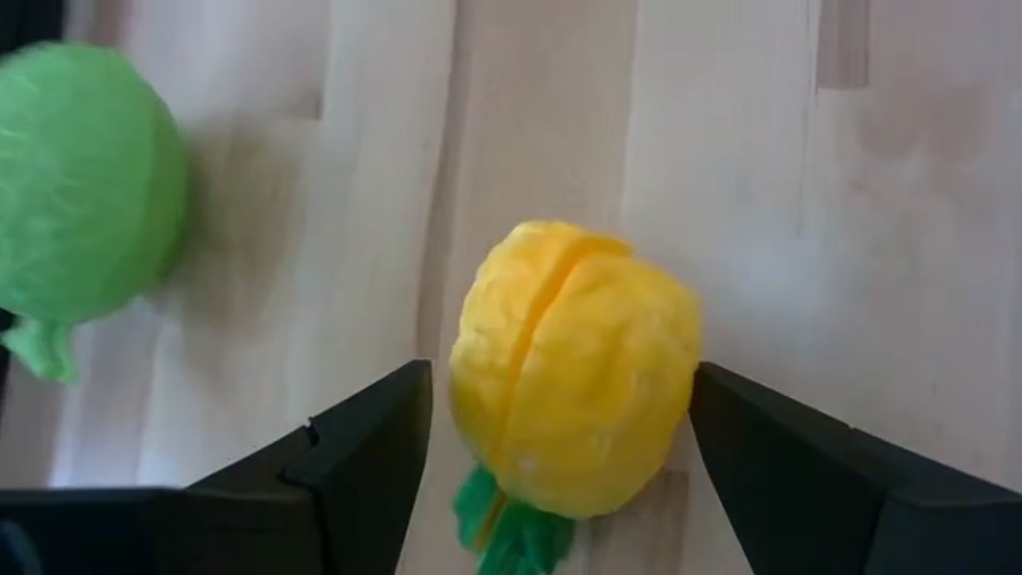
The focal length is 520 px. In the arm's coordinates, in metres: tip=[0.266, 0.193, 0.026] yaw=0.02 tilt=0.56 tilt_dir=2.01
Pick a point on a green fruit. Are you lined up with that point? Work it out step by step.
Green fruit: at (85, 184)
Spot straight below the gripper: (563, 381)
Gap right in the picture ≈ -0.105 m
Gap up in the picture ≈ 0.045 m
Picture right, in the arm's axes = (cos(yaw), sin(yaw)) = (cos(0.02), sin(0.02)) = (1.000, 0.020)
Picture up, in the arm's axes = (-sin(yaw), cos(yaw)) = (-0.020, 1.000)
Move = gap right × picture right + gap up × picture up = -0.105 × (1.000, 0.020) + 0.045 × (-0.020, 1.000) = (-0.106, 0.043) m
Target = tip + move = (0.266, 0.193) + (-0.106, 0.043) = (0.160, 0.236) m
Distance to move = √((-0.106)² + 0.043²) = 0.114 m
Lined up (within 0.02 m)? 0.114 ≥ 0.02, so no
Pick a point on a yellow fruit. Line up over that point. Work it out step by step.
Yellow fruit: at (481, 342)
Spot straight below the gripper: (563, 381)
Gap right in the picture ≈ -0.013 m
Gap up in the picture ≈ 0.008 m
Picture right, in the arm's axes = (cos(yaw), sin(yaw)) = (cos(0.02), sin(0.02)) = (1.000, 0.020)
Picture up, in the arm's axes = (-sin(yaw), cos(yaw)) = (-0.020, 1.000)
Move = gap right × picture right + gap up × picture up = -0.013 × (1.000, 0.020) + 0.008 × (-0.020, 1.000) = (-0.013, 0.008) m
Target = tip + move = (0.266, 0.193) + (-0.013, 0.008) = (0.253, 0.201) m
Distance to move = √((-0.013)² + 0.008²) = 0.015 m
Lined up to begin with (within 0.02 m)? 0.015 < 0.02, so yes
